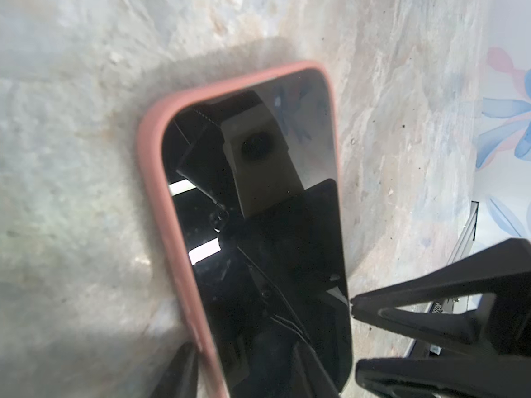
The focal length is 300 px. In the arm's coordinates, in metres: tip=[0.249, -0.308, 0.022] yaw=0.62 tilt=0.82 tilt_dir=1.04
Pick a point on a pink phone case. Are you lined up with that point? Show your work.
Pink phone case: pixel (156, 120)
Going straight down, the gripper lands at: (232, 353)
Error right in the image ≈ -0.022 m
Error up in the image ≈ 0.067 m
Image right, in the arm's axes = (cos(yaw), sin(yaw)) = (cos(0.62), sin(0.62)) = (0.814, 0.581)
Image up, in the arm's axes = (-sin(yaw), cos(yaw)) = (-0.581, 0.814)
Move = error right * image right + error up * image up = -0.022 * (0.814, 0.581) + 0.067 * (-0.581, 0.814) = (-0.057, 0.042) m
Goal = tip + move = (0.249, -0.308) + (-0.057, 0.042) = (0.192, -0.266) m
Distance to move = sqrt((-0.057)^2 + 0.042^2) = 0.071 m
Lined up (within 0.02 m)? 0.071 >= 0.02, so no
